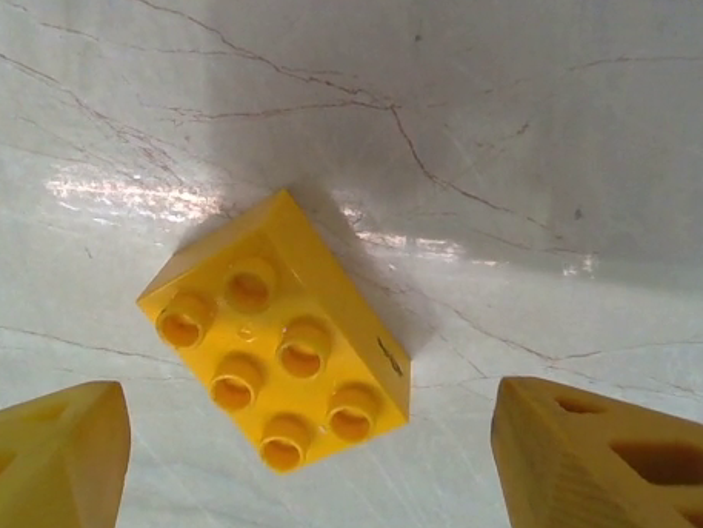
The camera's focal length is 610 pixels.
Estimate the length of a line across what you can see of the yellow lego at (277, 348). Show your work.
Real size ≈ 3.5 cm
Edges: (211, 397), (356, 290)
Size in the image = √((356 − 211)² + (397 − 290)²) = 180 px
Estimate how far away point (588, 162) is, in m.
0.109
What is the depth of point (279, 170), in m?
0.120
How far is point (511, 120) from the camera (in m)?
0.109
